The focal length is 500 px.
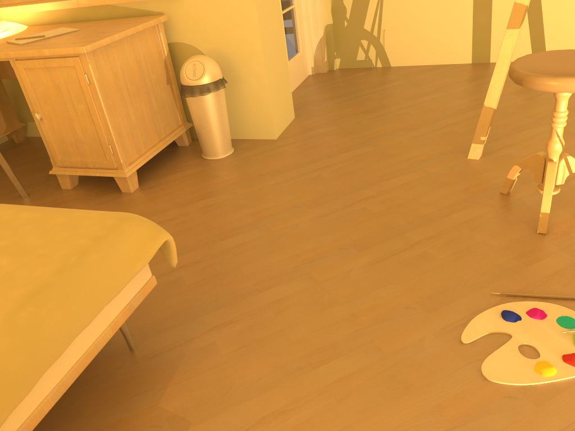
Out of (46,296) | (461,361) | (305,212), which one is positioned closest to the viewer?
(46,296)

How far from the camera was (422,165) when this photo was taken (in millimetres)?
2334

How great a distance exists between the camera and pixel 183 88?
255cm

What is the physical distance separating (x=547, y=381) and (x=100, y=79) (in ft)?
6.84

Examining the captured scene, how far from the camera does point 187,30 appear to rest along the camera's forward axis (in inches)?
105

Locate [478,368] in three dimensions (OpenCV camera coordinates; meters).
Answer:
(0.50, 0.40, 1.30)

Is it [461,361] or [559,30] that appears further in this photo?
[559,30]

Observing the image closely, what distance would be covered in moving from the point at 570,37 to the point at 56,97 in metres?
3.19

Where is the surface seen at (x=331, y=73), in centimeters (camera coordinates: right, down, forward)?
(34, -110, 386)

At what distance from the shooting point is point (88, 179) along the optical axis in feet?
8.89

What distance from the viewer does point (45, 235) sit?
4.40ft

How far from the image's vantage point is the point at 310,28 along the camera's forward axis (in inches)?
147

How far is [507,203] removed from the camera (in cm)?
196

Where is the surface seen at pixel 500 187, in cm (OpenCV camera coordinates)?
(88, -12, 207)

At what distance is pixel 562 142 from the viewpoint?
174 centimetres

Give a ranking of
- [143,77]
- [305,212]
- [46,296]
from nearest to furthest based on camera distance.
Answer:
[46,296] → [305,212] → [143,77]

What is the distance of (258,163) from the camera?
259 cm

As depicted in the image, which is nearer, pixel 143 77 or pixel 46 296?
pixel 46 296

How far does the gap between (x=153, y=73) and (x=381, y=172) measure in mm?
1304

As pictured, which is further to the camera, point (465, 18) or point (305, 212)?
point (465, 18)

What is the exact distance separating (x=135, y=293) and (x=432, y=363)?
85cm

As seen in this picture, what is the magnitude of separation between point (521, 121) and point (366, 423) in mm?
2011

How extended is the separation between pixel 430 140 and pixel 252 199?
3.26ft
